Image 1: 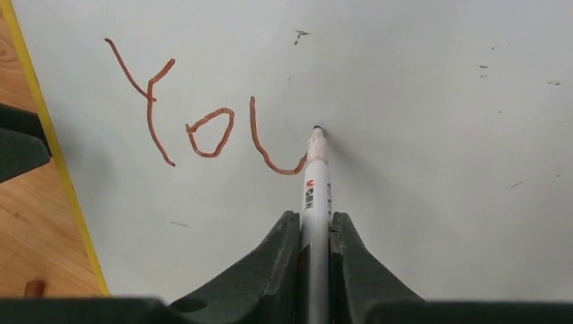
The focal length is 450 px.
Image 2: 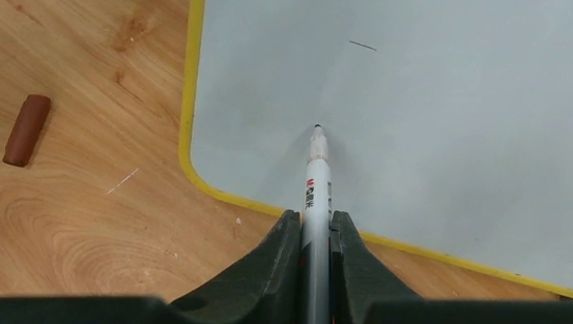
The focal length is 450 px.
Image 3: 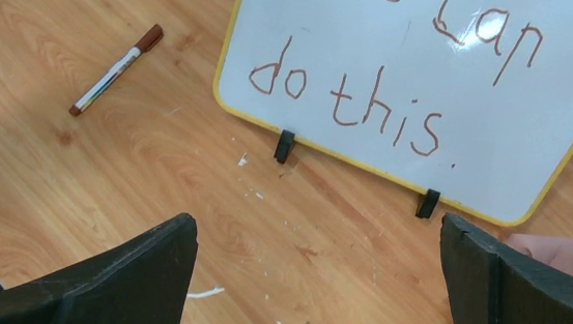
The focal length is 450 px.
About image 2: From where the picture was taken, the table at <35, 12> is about 294 millimetres away.
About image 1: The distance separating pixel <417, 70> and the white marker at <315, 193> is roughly 64 millimetres.
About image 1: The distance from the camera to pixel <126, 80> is 214 millimetres.
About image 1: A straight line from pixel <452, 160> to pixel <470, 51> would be 49 millimetres long.
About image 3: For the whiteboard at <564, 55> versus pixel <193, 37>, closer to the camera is the whiteboard at <564, 55>.
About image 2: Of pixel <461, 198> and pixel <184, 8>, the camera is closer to pixel <461, 198>.
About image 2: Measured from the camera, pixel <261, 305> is 75 millimetres away.
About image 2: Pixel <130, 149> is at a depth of 276 millimetres.
